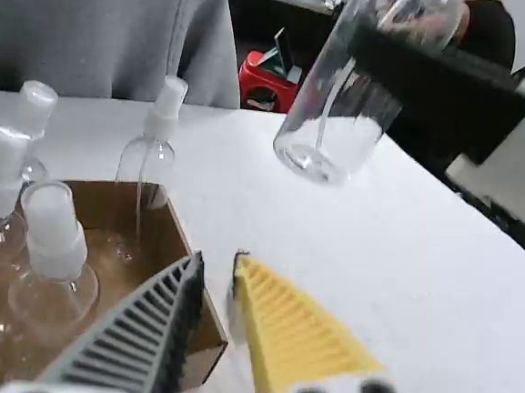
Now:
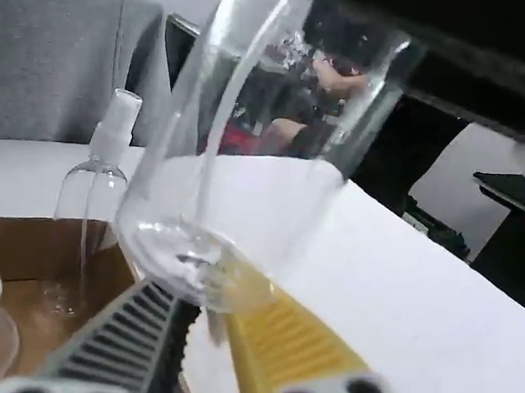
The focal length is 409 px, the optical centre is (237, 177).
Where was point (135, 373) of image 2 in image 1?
on the gripper
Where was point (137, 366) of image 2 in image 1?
on the gripper
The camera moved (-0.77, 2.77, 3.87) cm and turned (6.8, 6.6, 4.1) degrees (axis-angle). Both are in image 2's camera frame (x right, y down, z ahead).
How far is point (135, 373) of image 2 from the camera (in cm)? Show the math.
In image 1: it moves with the camera, so can't triangulate
Depth ~ 8.1 cm
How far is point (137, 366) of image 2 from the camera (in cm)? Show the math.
In image 1: it moves with the camera, so can't triangulate
Depth ~ 8.3 cm
